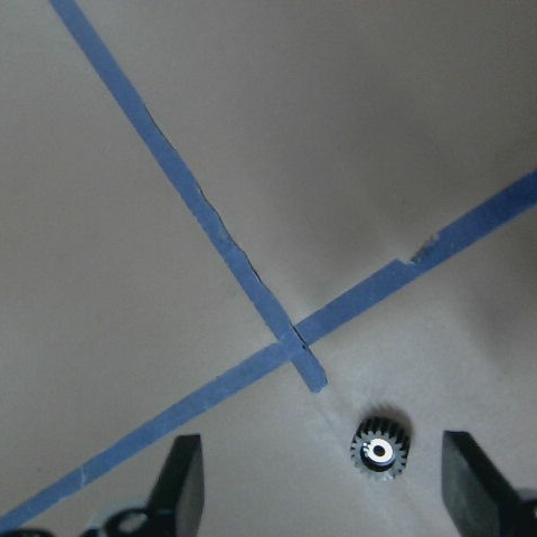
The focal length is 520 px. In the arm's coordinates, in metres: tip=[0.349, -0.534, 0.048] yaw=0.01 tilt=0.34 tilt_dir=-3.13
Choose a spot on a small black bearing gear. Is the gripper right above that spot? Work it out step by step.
Small black bearing gear: pixel (380, 442)
Going straight down, the gripper lands at: (354, 398)
Gap right in the picture ≈ 0.011 m
Gap up in the picture ≈ -0.015 m
Picture right, in the arm's axes = (cos(yaw), sin(yaw)) = (cos(0.01), sin(0.01)) = (1.000, 0.010)
Picture up, in the arm's axes = (-sin(yaw), cos(yaw)) = (-0.010, 1.000)
Move = gap right · picture right + gap up · picture up = 0.011 · (1.000, 0.010) + (-0.015) · (-0.010, 1.000) = (0.011, -0.015) m
New position = tip + move = (0.349, -0.534) + (0.011, -0.015) = (0.360, -0.549) m
Length of the move = √(0.011² + (-0.015)²) = 0.019 m
Lined up (within 0.02 m)? 0.019 < 0.02, so yes
